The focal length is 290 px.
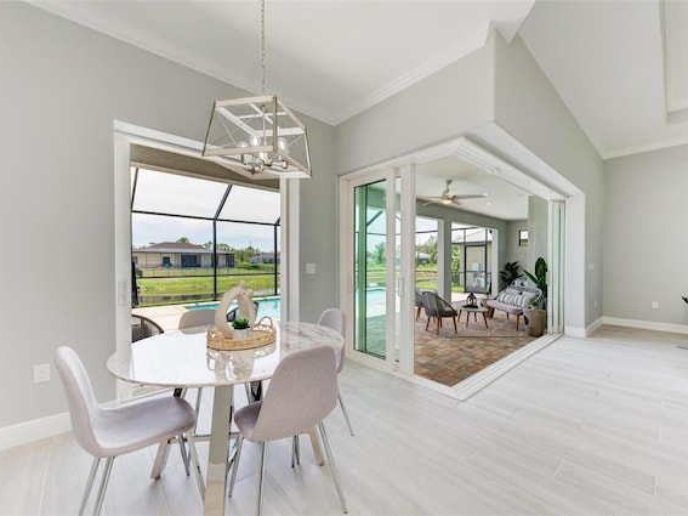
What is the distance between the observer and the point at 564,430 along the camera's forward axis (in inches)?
78.3

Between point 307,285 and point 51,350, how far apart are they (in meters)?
2.08

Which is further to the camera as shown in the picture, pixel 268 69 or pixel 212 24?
pixel 268 69

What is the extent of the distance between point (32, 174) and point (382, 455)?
9.57ft

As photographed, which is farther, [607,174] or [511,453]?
[607,174]

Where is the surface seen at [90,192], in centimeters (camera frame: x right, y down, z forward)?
(-184, -48, 225)

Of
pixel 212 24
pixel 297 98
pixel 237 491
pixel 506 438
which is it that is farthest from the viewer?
pixel 297 98

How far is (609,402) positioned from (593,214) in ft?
12.1

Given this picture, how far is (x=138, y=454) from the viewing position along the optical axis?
1.90 metres

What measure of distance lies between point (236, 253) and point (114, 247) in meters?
4.83

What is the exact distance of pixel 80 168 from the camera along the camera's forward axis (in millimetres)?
2214

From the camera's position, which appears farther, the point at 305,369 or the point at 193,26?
the point at 193,26

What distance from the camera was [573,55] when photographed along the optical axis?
2.79 meters

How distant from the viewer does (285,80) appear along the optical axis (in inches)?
116

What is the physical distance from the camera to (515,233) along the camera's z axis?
10.3 meters

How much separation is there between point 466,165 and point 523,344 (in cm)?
289

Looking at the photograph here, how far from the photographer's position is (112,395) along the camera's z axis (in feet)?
7.77

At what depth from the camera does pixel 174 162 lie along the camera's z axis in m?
4.16

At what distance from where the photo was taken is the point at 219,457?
1.34 meters

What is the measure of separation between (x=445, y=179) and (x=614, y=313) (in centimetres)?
400

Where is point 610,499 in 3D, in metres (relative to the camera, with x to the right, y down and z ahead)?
(1.37, 1.23, 1.41)

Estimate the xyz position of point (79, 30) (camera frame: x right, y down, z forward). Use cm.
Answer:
(-186, -161, 219)

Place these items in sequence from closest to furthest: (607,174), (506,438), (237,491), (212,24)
(237,491), (506,438), (212,24), (607,174)
